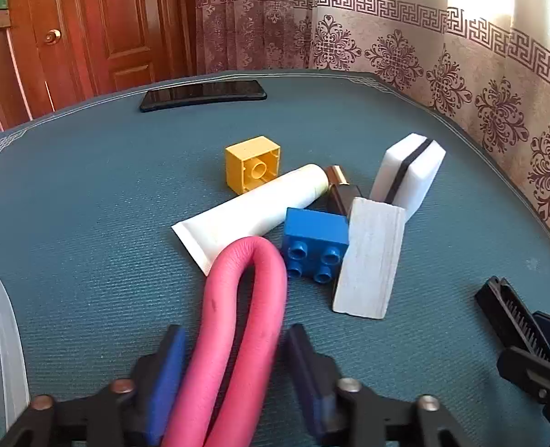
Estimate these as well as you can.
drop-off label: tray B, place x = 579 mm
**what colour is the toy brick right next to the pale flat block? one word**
Blue

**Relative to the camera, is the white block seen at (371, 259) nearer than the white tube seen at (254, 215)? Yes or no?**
Yes

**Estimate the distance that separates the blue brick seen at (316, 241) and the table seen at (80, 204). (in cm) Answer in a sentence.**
From the blue brick seen at (316, 241) to the table seen at (80, 204) it is 17.9 cm.

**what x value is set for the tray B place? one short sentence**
The place x for tray B is 579 mm.

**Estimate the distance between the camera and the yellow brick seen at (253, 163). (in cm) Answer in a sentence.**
In this image, the depth of the yellow brick seen at (253, 163) is roughly 17.7 cm.

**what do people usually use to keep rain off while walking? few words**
An umbrella or raincoat

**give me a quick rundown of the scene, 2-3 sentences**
A pink bendy loop stands out between the dark gripper jaws, over a dark teal surface. Behind it is a small cluster with a white tube, a yellow and a blue toy brick, a pale flat block and a white block with a black stripe. A black phone-like slab lies further back, with a reddish-brown door and a patterned curtain in the background.

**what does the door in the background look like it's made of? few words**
Reddish-brown wood

